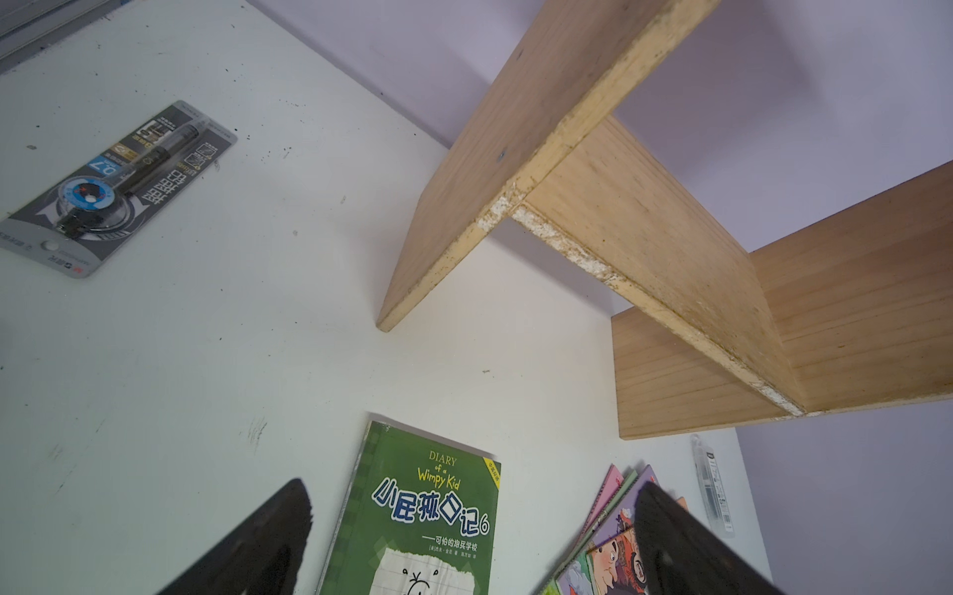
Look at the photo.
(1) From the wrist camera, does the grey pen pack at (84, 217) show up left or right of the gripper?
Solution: left
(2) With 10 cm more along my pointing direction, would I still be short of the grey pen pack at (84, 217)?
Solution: yes
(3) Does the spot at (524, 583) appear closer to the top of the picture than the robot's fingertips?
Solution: no
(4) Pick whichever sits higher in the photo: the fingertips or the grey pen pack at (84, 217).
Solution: the grey pen pack at (84, 217)
